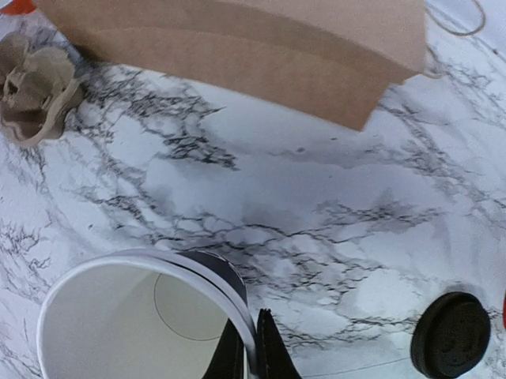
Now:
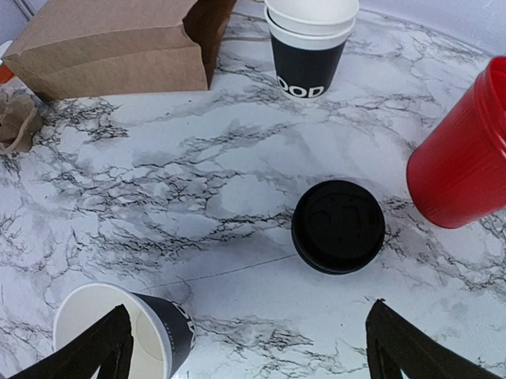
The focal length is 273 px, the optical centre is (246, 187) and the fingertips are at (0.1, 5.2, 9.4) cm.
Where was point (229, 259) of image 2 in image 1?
[348, 360]
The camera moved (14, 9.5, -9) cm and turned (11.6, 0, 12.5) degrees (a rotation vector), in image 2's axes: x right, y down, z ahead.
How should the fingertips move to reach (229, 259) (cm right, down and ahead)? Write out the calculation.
Same point in image 1: (348, 360)
Lens distortion: too large to triangulate
Depth by eye ≈ 25.1 cm
Right of the camera ≈ -1.6 cm
Down from the camera ≈ 6.8 cm
Offset = (right, down, depth) − fingertips = (-1.6, 6.8, 25.1) − (0.1, 5.2, 9.4) = (-1.7, 1.6, 15.7) cm
Would the fingertips close on that exact spot? no
